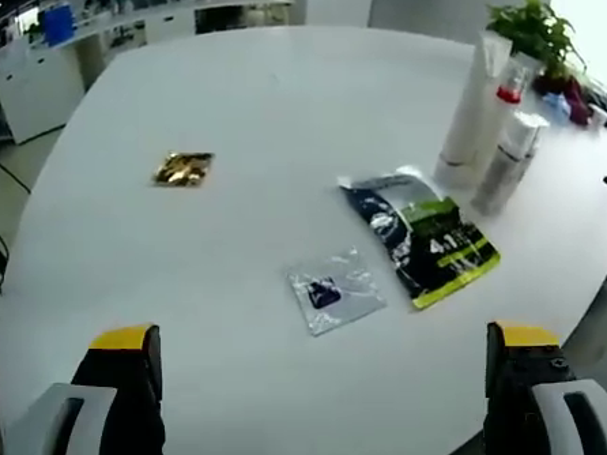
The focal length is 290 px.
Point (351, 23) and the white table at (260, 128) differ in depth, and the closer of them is the white table at (260, 128).
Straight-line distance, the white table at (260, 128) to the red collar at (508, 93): 31.9 centimeters.
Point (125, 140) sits 35.3 centimeters from the camera.
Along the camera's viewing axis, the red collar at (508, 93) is 23.3 centimeters out.
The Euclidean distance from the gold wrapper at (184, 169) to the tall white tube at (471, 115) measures 32.4 centimeters.
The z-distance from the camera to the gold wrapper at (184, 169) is 31.4 centimeters.
